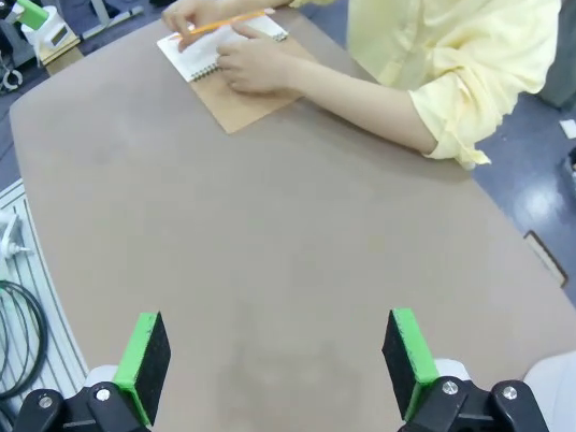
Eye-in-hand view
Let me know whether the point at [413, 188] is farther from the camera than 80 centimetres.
Nope

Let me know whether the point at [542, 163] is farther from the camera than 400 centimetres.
Nope

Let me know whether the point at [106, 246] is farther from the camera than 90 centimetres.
Nope

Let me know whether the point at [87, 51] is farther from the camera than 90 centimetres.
Yep

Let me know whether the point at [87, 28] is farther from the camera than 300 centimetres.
Nope

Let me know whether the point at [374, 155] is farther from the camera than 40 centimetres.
Yep

